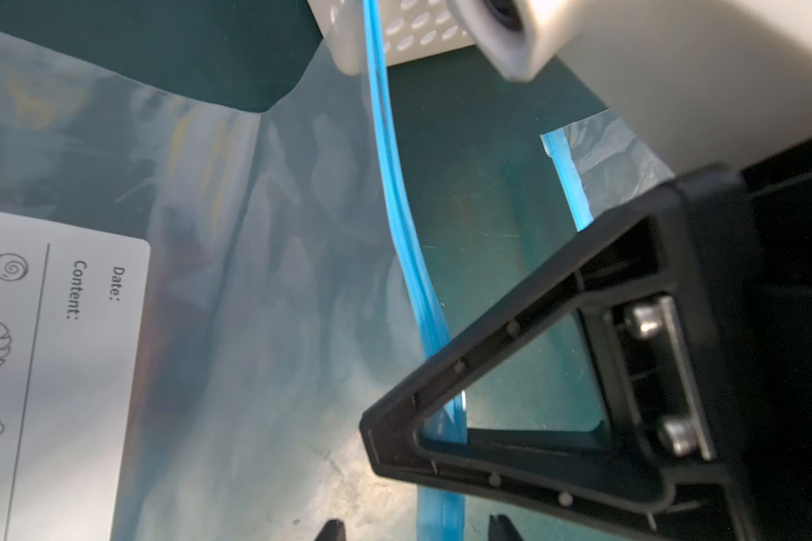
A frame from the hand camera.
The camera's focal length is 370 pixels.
(1) how far left or right do the fingers have to go to be in line with the empty bag seen at (239,298)
Give it in cm. Return JSON. Count right as positive.
Solution: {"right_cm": -7.9}
(2) In the direction the fingers point, how far is the empty bag seen at (239,298) ahead of the jaws in cm? Return JSON.
Solution: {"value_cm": 8.5}
(3) wrist camera vertical offset from the gripper's centerline to the empty bag seen at (239,298)
Give it in cm. Return JSON. Use signs: + is down.
Solution: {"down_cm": -1.8}
